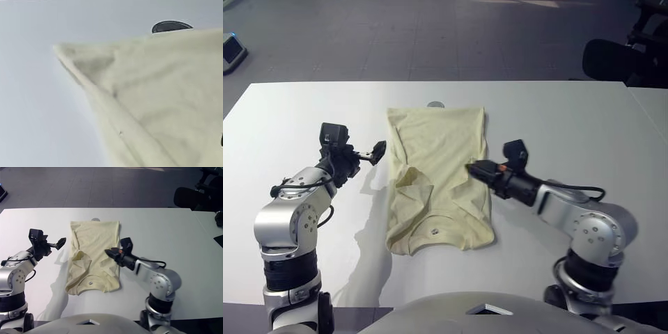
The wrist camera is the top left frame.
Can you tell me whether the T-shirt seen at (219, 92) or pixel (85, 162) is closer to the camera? pixel (85, 162)
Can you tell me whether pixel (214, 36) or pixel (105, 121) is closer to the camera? pixel (105, 121)
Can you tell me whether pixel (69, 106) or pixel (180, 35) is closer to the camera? pixel (69, 106)
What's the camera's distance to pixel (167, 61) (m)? approx. 0.326 metres
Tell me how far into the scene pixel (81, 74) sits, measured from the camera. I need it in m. approx. 0.299 metres
